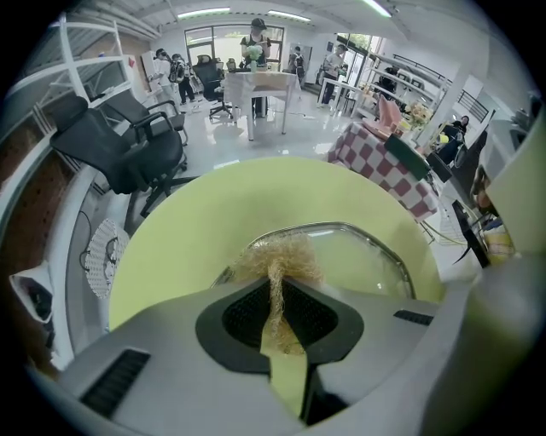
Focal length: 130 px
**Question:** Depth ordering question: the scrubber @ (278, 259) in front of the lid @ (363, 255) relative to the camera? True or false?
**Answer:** True

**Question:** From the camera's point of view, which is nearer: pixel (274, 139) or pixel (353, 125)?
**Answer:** Pixel (353, 125)

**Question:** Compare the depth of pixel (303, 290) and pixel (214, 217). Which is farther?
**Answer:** Pixel (214, 217)

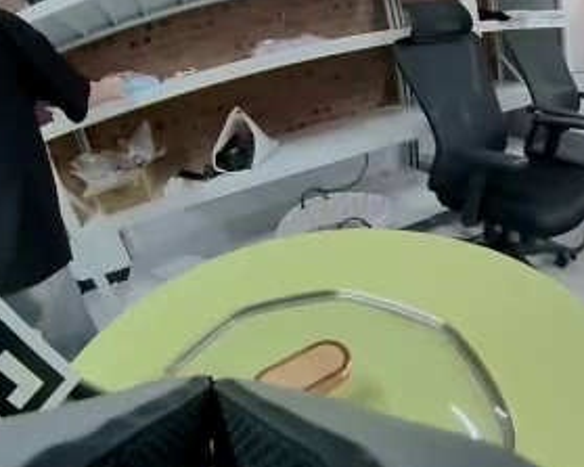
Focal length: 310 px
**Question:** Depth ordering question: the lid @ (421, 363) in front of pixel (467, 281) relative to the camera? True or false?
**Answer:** True

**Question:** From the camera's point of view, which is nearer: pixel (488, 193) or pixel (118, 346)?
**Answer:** Pixel (118, 346)

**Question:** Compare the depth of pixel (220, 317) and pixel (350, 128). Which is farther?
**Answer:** Pixel (350, 128)

